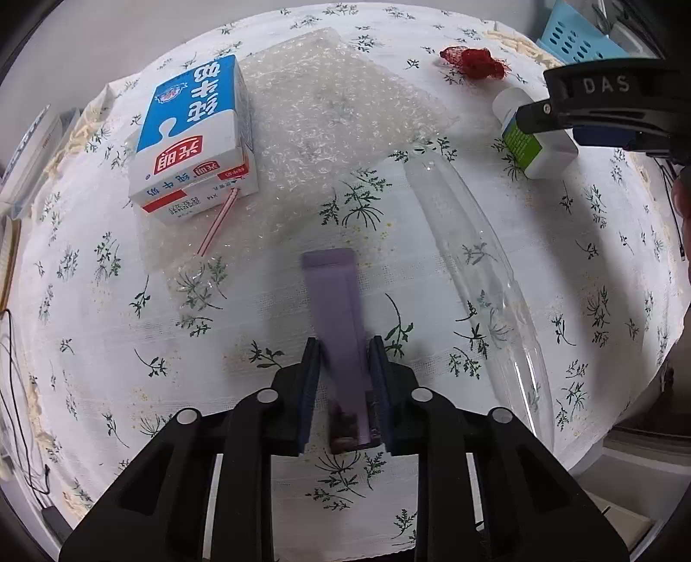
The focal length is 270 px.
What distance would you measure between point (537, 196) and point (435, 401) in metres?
0.166

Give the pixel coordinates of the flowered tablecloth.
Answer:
[582, 268]

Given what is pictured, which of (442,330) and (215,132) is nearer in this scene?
(215,132)

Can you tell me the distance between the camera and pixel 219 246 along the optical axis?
14.0cm

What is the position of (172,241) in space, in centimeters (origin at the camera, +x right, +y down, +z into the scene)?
(-10.7, -2.7, 14.1)

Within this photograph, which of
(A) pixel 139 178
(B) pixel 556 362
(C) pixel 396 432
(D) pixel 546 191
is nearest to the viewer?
(C) pixel 396 432

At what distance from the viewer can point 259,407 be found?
0.072 m

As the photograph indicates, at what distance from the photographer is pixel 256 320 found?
0.434 ft

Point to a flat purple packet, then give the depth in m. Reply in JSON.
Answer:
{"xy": [334, 311], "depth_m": 0.125}

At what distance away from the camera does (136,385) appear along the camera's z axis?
0.124m

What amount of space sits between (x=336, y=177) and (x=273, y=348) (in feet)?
0.334

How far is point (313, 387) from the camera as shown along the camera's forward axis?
0.095m

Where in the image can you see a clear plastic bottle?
[480,276]

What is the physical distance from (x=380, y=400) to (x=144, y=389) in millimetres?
146

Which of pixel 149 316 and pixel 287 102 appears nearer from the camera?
pixel 149 316

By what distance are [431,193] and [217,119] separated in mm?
126

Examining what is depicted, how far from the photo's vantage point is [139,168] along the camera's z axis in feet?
0.327

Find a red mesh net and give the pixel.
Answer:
[473, 62]

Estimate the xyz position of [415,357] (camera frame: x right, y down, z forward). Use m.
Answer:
(0.036, 0.036, 0.127)

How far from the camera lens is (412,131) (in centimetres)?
15.5

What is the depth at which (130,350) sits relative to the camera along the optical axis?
0.421 feet

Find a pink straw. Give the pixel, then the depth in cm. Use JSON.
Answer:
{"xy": [217, 222], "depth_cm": 12.9}
